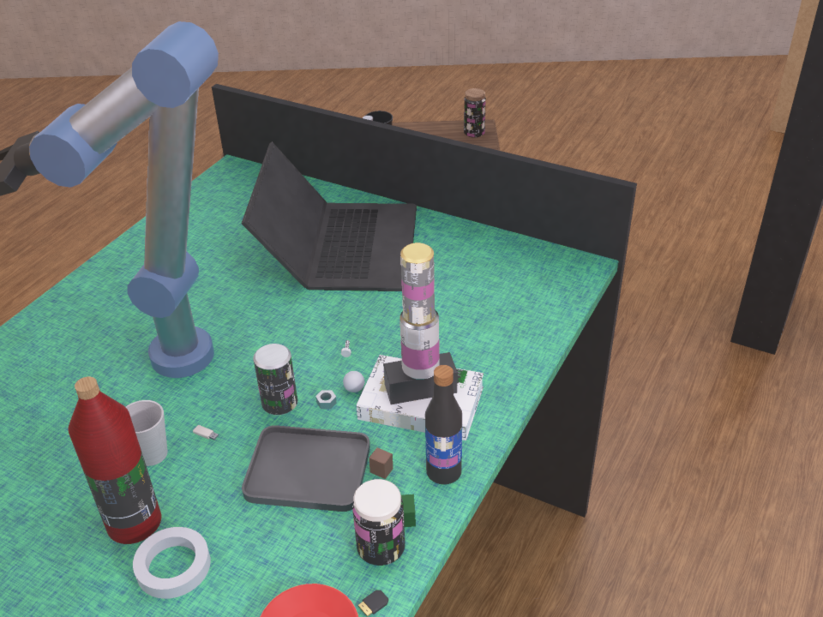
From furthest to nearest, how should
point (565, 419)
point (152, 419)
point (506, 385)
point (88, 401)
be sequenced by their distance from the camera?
point (565, 419) > point (506, 385) > point (152, 419) > point (88, 401)

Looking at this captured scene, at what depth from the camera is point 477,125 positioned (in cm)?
284.5

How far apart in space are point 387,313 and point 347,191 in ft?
1.569

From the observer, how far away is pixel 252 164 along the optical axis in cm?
235.5

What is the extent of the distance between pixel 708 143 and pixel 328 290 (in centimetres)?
274.2

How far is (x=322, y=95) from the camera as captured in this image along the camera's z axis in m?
4.586

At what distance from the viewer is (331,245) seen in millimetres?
2048

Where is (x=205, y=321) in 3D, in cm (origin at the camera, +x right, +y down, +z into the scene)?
(-42.1, 2.7, 187.6)

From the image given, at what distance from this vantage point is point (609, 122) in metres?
4.292

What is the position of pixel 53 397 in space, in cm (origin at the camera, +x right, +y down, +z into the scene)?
(-66.9, 16.6, 171.8)

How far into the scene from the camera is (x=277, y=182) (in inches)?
79.69

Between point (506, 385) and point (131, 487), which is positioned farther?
point (506, 385)

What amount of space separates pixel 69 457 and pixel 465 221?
100.4 centimetres

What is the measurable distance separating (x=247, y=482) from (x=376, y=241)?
710 millimetres

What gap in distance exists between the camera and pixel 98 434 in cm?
130.8

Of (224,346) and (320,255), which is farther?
(320,255)

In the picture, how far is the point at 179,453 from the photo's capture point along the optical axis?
5.256 ft

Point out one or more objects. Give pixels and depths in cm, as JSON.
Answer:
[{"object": "plug", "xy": [205, 433], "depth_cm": 162.7}]
